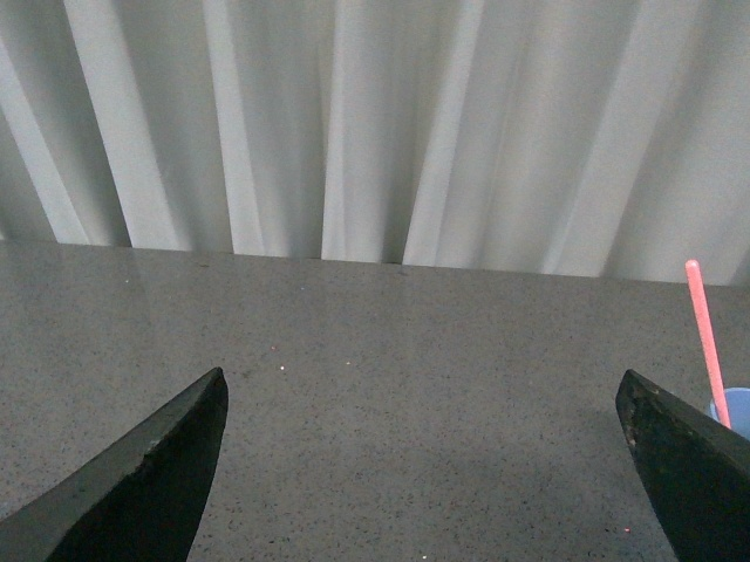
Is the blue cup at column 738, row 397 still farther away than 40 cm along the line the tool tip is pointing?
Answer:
no
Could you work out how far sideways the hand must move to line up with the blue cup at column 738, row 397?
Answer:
My estimate is 25.4 cm right.
